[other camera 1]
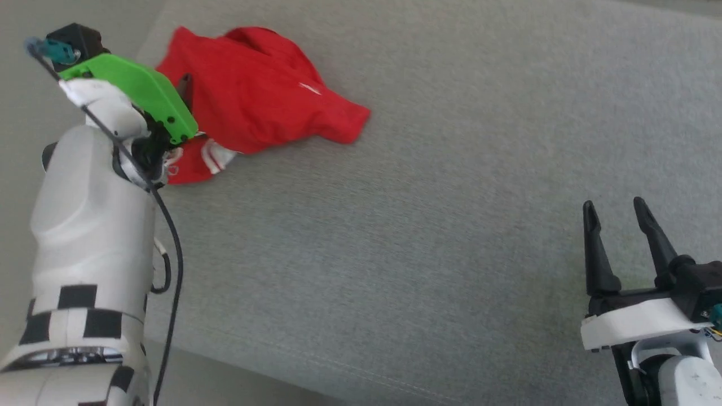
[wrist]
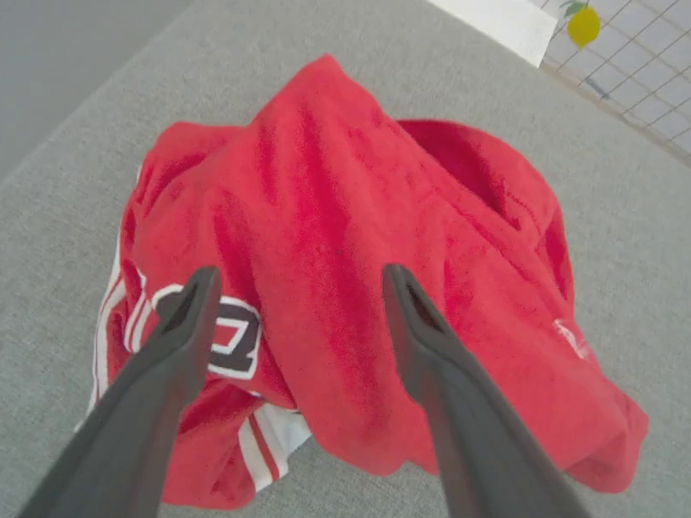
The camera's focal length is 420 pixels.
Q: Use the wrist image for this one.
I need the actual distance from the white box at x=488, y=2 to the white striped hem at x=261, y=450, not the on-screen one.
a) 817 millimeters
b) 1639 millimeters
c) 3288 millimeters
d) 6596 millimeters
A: a)
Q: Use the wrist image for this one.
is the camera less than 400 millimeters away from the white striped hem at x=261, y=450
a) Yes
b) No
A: a)
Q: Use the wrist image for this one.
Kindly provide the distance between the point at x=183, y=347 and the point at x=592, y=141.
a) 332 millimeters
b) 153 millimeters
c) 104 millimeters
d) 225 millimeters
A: a)
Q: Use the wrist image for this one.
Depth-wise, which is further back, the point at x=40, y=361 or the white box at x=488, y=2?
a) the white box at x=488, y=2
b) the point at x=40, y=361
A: a)
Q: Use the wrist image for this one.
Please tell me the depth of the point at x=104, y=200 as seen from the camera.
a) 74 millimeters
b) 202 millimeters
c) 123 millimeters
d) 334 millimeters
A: b)
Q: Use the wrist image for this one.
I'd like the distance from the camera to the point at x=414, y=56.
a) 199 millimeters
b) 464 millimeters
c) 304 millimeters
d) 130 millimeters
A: c)
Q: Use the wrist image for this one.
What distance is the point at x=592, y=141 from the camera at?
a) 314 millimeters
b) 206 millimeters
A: a)
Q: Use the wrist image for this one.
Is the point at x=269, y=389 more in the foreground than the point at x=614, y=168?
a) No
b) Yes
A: b)
